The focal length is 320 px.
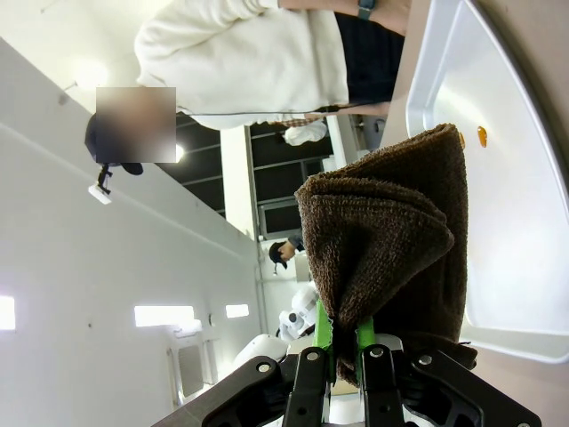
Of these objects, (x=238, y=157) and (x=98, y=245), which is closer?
(x=98, y=245)

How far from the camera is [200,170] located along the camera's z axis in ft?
20.973

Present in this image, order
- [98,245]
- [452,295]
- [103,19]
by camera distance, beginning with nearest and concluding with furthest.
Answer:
1. [452,295]
2. [98,245]
3. [103,19]

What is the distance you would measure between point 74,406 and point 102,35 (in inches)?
142.36

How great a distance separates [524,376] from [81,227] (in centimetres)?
231.4

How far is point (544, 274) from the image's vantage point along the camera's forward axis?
0.675ft

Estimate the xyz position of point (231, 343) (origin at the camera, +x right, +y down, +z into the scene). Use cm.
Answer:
(-64.8, 162.0, 413.1)

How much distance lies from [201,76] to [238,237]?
4.888 metres

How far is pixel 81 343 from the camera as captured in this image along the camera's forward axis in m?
1.681

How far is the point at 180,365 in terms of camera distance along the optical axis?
2774mm

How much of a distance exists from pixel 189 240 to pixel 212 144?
341.4 cm

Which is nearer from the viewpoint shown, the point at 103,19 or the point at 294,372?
the point at 294,372

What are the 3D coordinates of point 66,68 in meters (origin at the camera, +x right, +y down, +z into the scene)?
(-2.564, -1.862, 2.983)

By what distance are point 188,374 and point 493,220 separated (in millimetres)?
3177

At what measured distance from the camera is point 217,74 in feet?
2.282

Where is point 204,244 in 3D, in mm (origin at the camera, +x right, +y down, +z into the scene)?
(-949, 262, 3988)

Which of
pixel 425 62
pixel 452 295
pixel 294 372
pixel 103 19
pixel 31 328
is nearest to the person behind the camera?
pixel 294 372

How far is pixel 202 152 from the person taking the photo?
643.6 centimetres

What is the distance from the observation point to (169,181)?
3.334 metres

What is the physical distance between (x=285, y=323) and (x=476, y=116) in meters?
1.974

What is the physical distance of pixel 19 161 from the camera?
1413 mm

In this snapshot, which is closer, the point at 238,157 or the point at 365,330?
the point at 365,330

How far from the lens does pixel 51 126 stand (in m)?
1.689
